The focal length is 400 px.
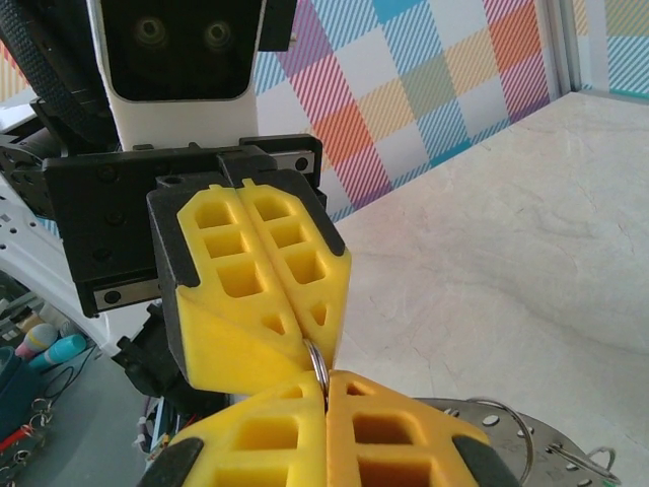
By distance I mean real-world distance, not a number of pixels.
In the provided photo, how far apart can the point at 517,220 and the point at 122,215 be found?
50.6cm

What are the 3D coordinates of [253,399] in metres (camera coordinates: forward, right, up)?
(0.077, -0.013, -0.030)

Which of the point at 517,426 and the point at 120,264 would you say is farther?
the point at 517,426

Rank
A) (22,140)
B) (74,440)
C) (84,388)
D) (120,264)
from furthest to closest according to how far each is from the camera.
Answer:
(84,388) → (74,440) → (22,140) → (120,264)

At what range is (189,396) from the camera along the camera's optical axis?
0.470 meters

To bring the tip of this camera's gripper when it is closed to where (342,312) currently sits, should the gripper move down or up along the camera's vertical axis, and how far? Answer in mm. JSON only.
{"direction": "up", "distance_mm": 17}

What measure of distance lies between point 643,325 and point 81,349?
0.871m

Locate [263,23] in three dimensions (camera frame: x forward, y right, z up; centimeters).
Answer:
(12.0, -1.7, 6.7)

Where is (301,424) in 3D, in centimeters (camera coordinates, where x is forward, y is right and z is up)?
(6.8, -0.3, -3.1)

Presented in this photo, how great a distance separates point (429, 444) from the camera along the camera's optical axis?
0.200 feet

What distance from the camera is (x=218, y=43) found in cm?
11.8

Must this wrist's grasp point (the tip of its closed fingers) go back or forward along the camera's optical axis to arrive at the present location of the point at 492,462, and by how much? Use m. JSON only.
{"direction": "back", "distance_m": 0.036}

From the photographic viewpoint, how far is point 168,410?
1.644 feet

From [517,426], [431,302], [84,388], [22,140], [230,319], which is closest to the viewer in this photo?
[230,319]

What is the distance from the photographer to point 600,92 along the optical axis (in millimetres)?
687

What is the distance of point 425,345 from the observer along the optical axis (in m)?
0.436

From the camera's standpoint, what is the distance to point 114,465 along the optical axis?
0.515 meters

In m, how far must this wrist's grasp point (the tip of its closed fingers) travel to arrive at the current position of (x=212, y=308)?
0.034

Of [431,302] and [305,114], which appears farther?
[305,114]

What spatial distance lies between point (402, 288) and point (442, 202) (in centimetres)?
18.4

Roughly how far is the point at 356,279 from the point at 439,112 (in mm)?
378

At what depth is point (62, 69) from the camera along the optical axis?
166 mm

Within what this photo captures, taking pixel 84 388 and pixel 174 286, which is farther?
pixel 84 388

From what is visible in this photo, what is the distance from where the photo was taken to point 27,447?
1.962 feet

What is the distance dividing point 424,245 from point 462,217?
0.235 feet

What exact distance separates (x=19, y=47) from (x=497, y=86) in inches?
30.07

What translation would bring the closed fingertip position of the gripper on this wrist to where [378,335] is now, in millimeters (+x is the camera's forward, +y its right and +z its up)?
(385, 69, -73)
